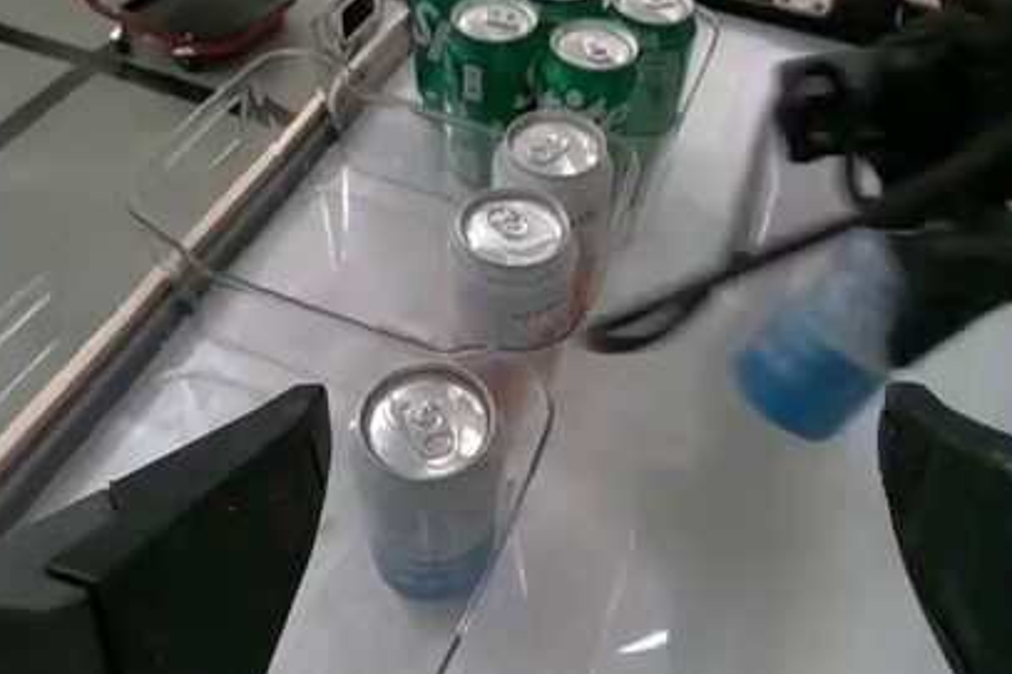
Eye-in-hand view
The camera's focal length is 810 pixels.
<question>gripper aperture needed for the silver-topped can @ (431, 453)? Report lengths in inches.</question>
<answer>Around 2.3 inches</answer>
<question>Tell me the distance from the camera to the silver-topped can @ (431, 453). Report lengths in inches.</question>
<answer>Around 12.5 inches</answer>
